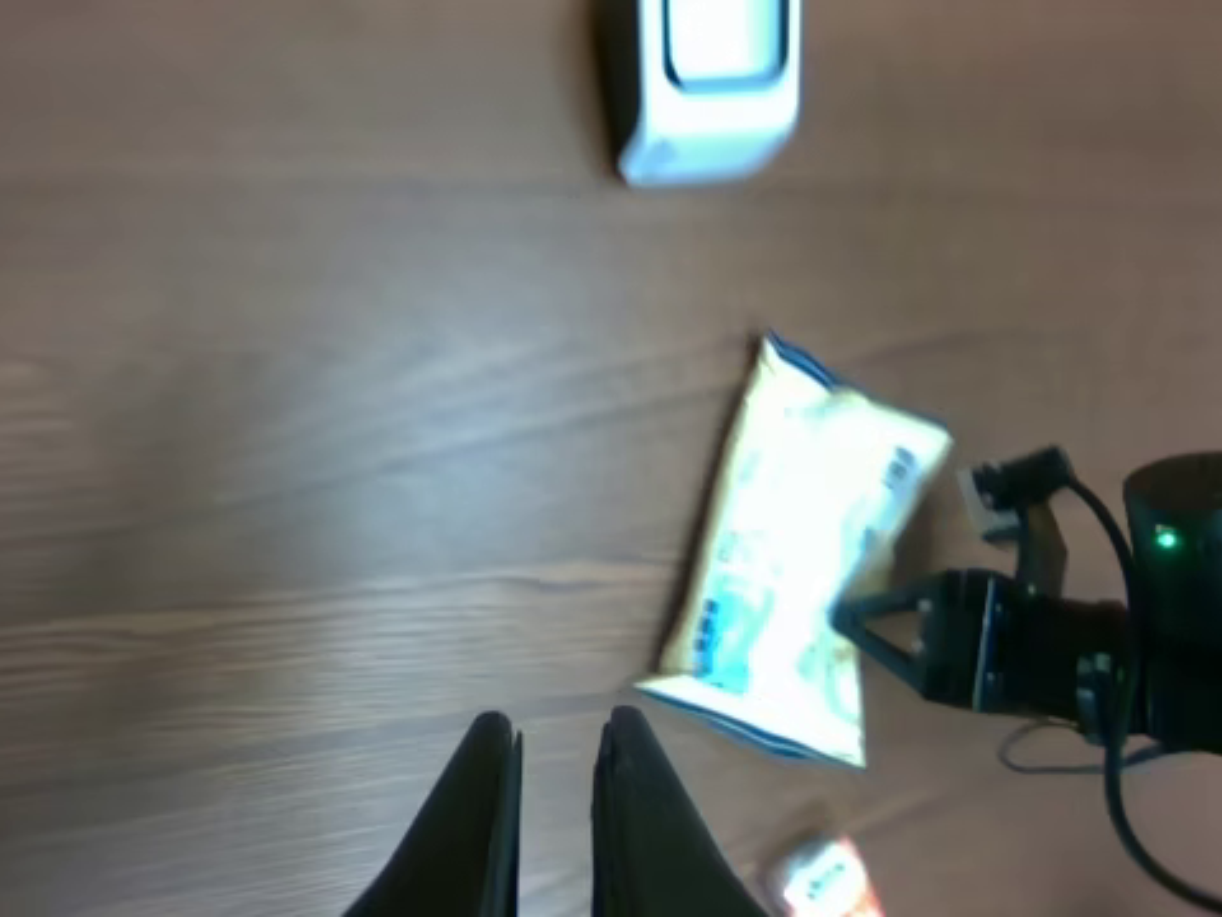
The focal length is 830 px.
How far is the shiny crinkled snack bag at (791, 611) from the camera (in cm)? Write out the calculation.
Physical span: about 21.2 cm
Endpoints: (746, 738), (868, 397)
Span in pixels = sqrt((868 - 746)^2 + (738 - 397)^2) = 362 px
Depth = focal length * physical span / span in pixels = 830 * 21.2 / 362 = 48.6 cm
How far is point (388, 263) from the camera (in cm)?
43.6
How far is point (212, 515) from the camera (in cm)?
40.7
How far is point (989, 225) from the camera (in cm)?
54.1
